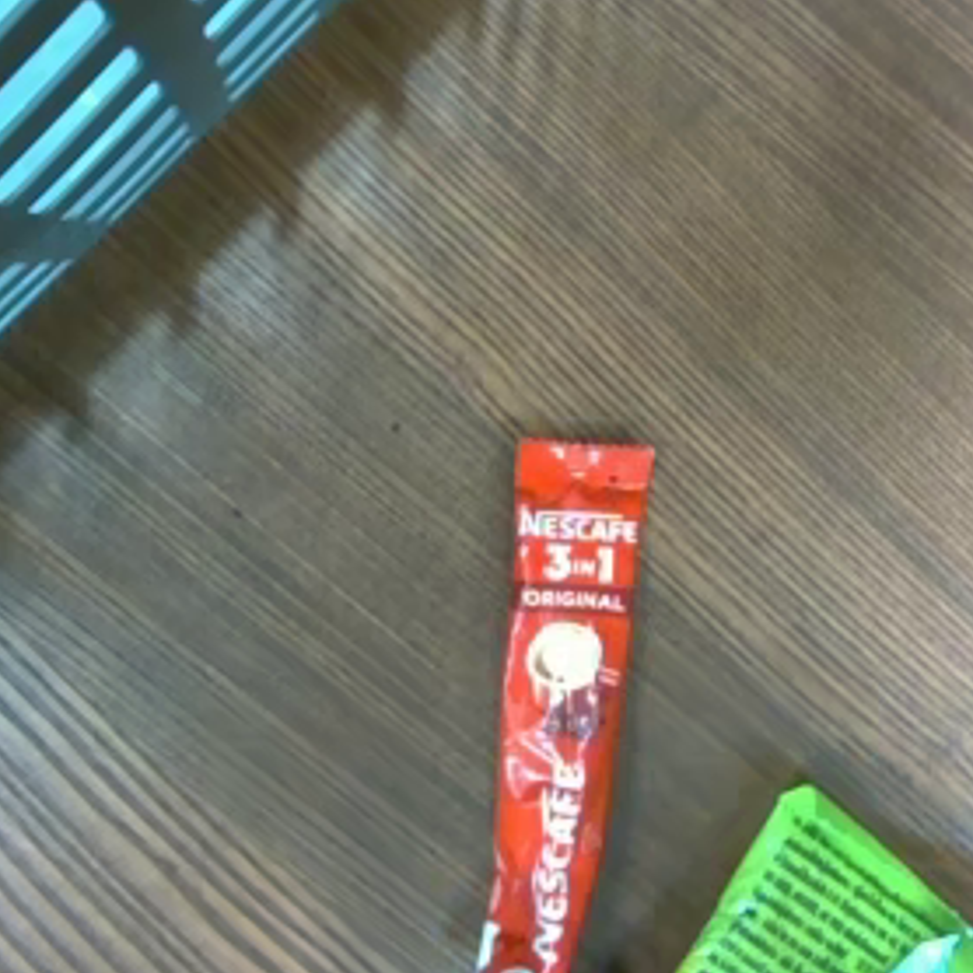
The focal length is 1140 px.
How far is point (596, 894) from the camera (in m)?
0.294
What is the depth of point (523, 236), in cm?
29.1
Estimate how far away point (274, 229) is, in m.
0.288
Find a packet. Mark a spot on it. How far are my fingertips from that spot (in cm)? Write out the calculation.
Where the fingertips would meet: at (423, 780), depth ≈ 9.5 cm
Packet: at (582, 481), depth ≈ 28.5 cm
Forward = object depth - fingertip depth = 28.5 - 9.5 = 19.0 cm
Right of the fingertips ≈ 3.8 cm
Down from the fingertips ≈ -0.8 cm
Total distance = sqrt(forward^2 + right^2 + down^2) = sqrt(19.0^2 + 3.8^2 + (-0.8)^2) = 19.4 cm
